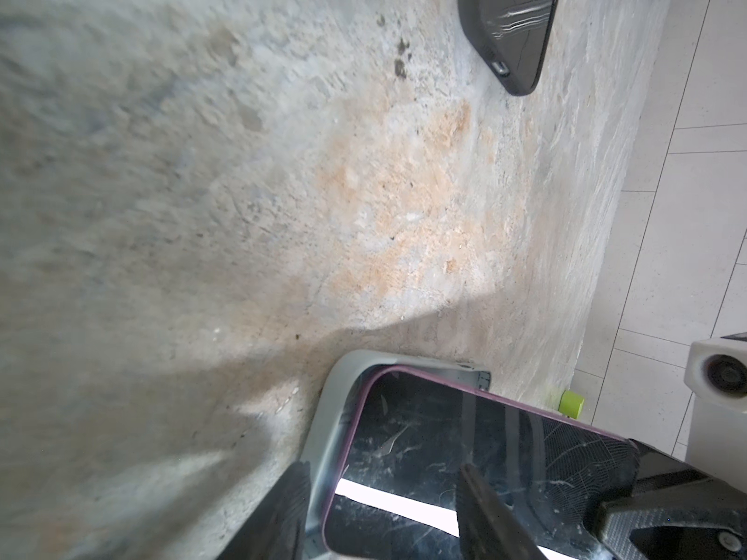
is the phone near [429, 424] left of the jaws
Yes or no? No
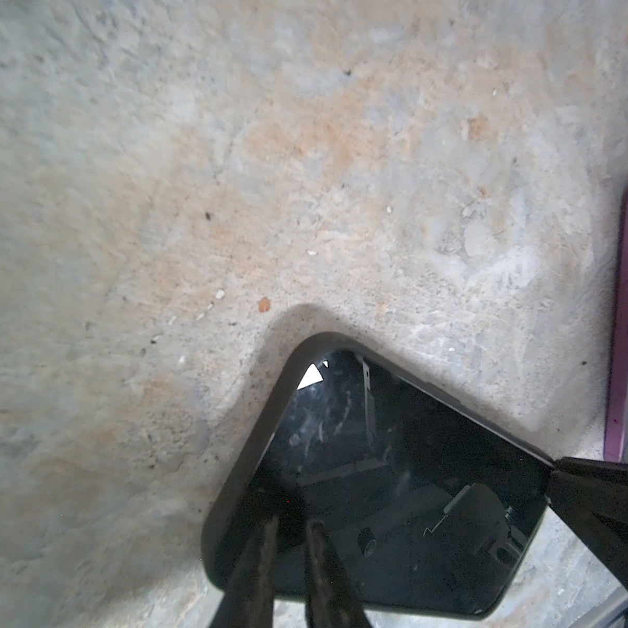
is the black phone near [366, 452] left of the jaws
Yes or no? No
